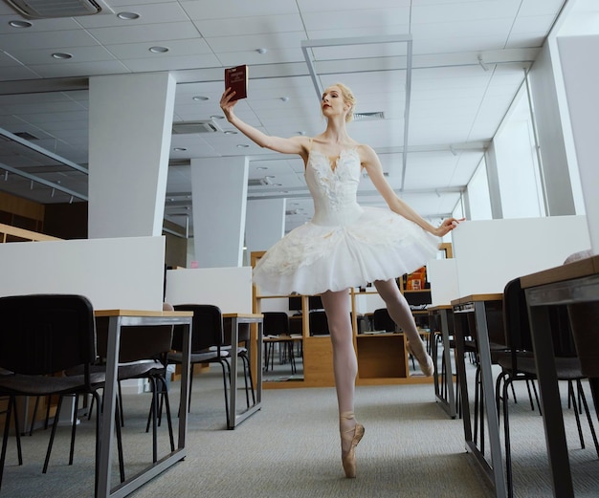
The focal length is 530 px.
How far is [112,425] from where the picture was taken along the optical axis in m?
1.81

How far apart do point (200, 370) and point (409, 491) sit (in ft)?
20.2

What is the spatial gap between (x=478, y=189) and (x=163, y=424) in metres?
10.1

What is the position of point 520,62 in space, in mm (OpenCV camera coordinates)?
(2729, -2309, 6512)

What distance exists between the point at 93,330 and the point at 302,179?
31.5 feet

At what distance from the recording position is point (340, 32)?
568cm

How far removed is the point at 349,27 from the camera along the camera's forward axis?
558 cm

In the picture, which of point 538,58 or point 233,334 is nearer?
point 233,334

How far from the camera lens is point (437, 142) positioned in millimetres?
9398

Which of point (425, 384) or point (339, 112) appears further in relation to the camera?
point (425, 384)

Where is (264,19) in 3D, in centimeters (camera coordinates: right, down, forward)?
(-36, -235, 538)

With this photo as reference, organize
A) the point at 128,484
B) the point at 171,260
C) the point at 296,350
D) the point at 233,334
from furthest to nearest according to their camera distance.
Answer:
the point at 171,260 → the point at 296,350 → the point at 233,334 → the point at 128,484

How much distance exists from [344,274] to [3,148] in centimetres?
859

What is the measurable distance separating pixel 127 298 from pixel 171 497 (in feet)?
4.35

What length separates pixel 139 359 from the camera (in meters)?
2.92

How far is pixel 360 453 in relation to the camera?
262 cm

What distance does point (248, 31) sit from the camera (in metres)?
5.59

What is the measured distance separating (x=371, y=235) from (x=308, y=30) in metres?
4.18

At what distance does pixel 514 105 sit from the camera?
771 centimetres

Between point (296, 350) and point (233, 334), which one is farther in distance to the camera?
point (296, 350)

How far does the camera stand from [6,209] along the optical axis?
35.7ft

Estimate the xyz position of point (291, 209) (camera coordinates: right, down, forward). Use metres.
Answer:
(-0.22, -1.08, 14.45)

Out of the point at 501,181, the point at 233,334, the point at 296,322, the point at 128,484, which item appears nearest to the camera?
the point at 128,484
